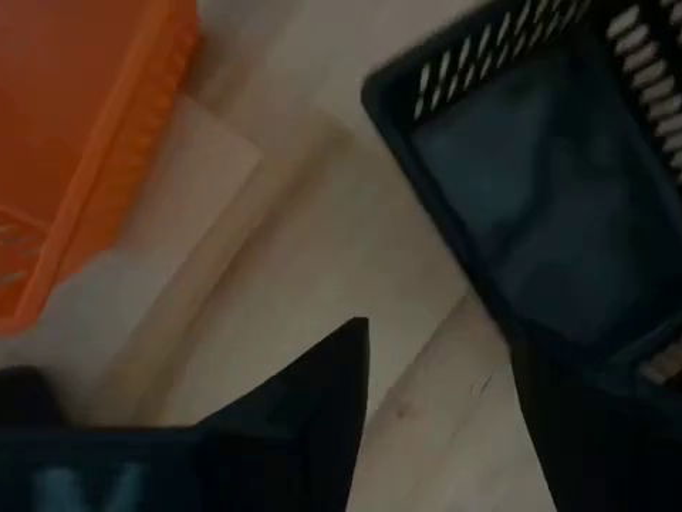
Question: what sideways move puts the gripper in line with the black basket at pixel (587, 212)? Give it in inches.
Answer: right: 2.5 inches

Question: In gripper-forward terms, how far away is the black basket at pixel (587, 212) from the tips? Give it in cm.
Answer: 8.4 centimetres

